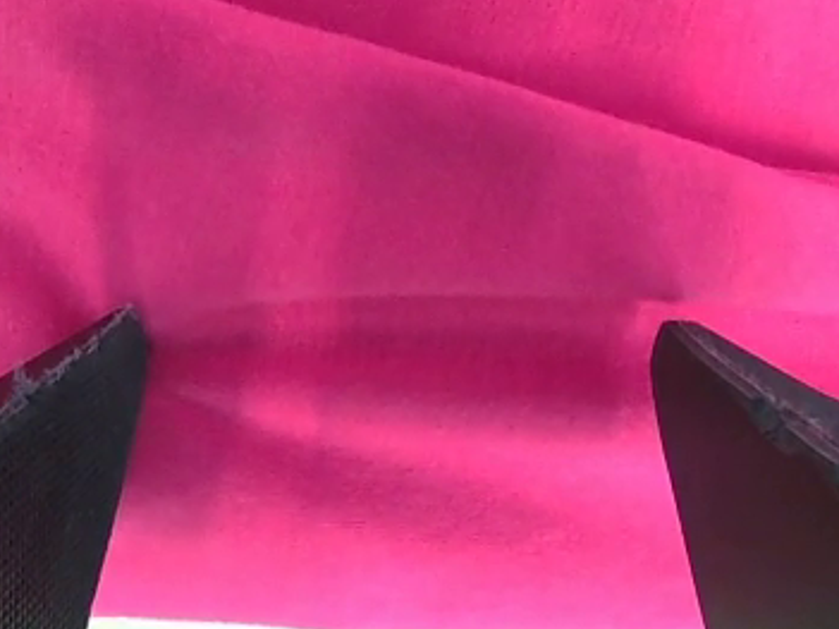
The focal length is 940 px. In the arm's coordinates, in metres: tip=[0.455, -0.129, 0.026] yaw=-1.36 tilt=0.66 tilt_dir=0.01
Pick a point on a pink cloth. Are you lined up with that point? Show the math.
Pink cloth: pixel (426, 17)
Going straight down, the gripper lands at: (401, 327)
Offset right in the image ~ 0.005 m
Offset up in the image ~ 0.049 m
Image right, in the arm's axes = (cos(yaw), sin(yaw)) = (cos(-1.36), sin(-1.36)) = (0.209, -0.978)
Image up, in the arm's axes = (-sin(yaw), cos(yaw)) = (0.978, 0.209)
Move = offset right * image right + offset up * image up = 0.005 * (0.209, -0.978) + 0.049 * (0.978, 0.209) = (0.049, 0.005) m
Goal = tip + move = (0.455, -0.129) + (0.049, 0.005) = (0.504, -0.124) m
Distance to move = sqrt(0.049**2 + 0.005**2) = 0.049 m
Lined up (within 0.02 m)? 0.049 >= 0.02, so no
